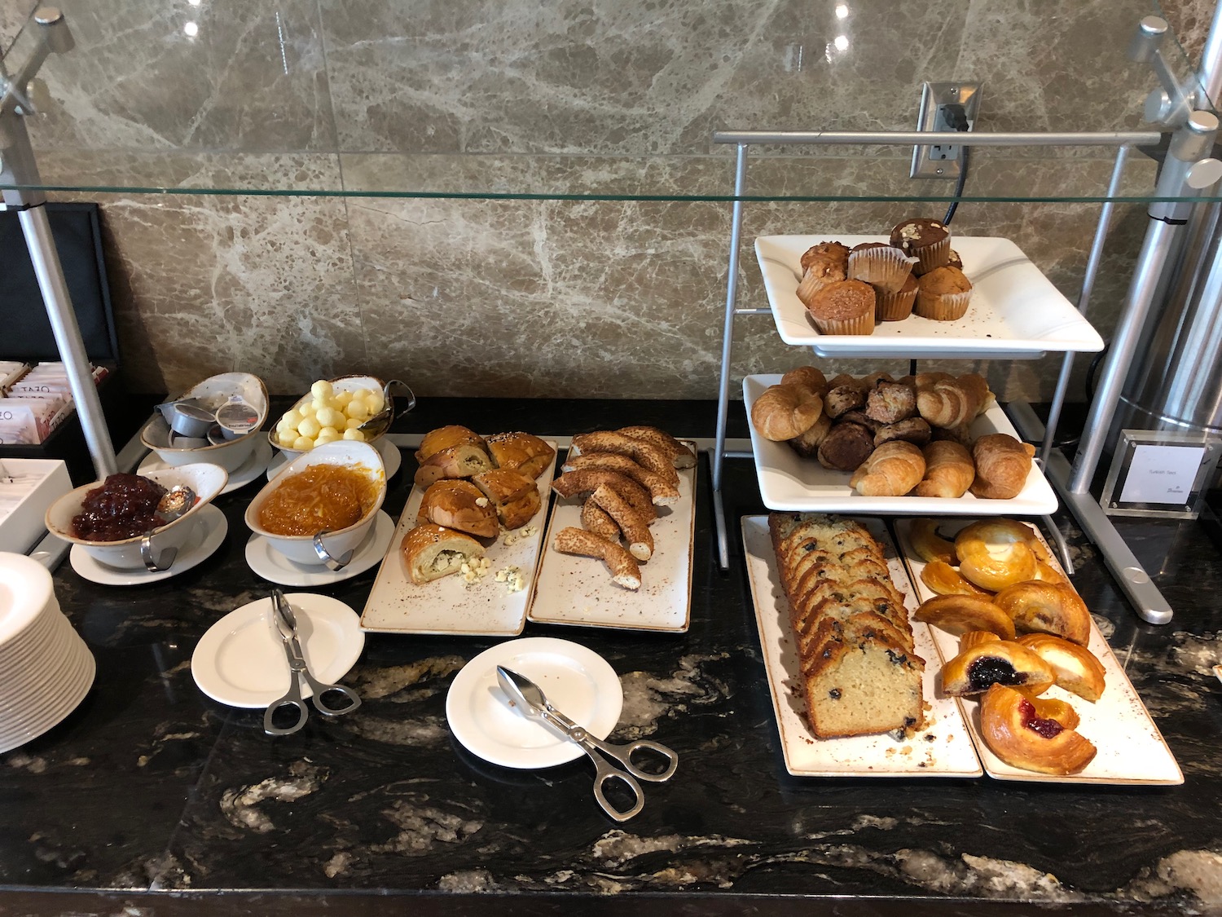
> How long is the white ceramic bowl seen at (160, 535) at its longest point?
It measures roughly 18.7 cm.
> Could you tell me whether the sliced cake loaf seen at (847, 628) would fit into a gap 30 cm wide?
Yes.
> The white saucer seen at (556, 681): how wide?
Roughly 16.1 cm.
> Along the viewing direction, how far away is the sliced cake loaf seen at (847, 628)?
The depth is 113.4 cm.
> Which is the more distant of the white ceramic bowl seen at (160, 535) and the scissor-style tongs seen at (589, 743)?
The white ceramic bowl sits farther back.
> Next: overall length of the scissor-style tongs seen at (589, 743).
I make the scissor-style tongs seen at (589, 743) about 17.5 cm.
